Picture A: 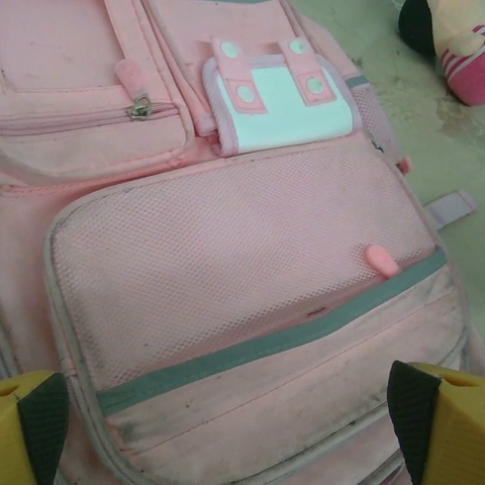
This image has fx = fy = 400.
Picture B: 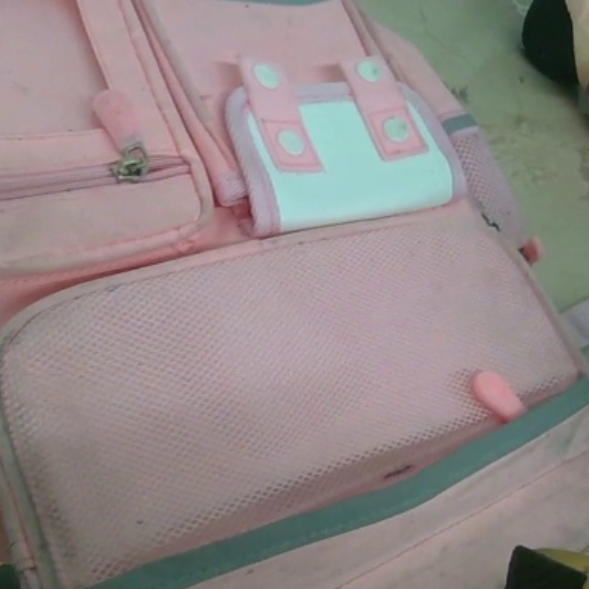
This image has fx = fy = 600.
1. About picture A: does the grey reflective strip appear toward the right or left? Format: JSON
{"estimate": "left"}
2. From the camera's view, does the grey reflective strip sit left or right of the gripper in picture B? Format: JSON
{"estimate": "left"}
